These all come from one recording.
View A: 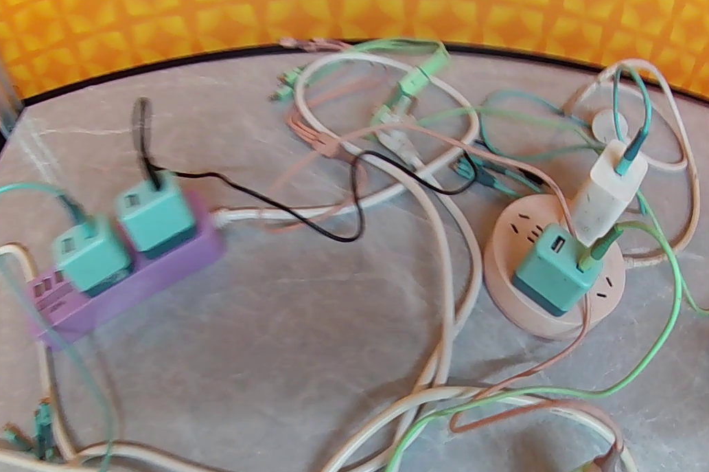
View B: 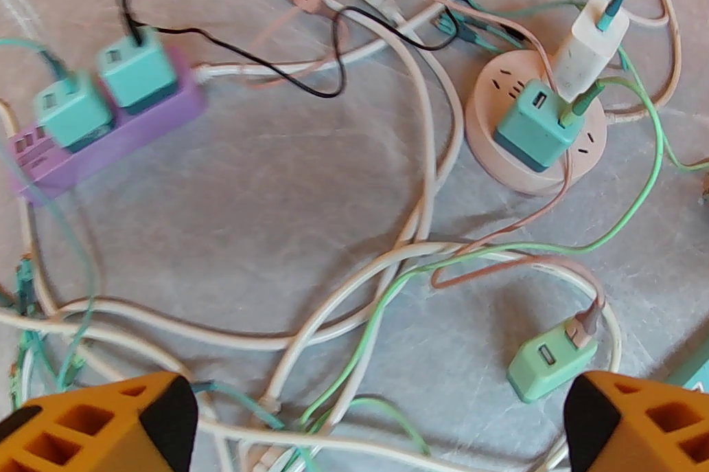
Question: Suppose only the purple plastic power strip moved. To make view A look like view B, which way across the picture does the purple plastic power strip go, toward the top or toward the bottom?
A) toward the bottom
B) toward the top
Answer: B) toward the top

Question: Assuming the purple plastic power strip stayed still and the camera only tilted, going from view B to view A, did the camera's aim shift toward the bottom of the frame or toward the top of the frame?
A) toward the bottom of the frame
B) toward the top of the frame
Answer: B) toward the top of the frame

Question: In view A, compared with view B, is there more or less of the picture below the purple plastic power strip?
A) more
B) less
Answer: B) less

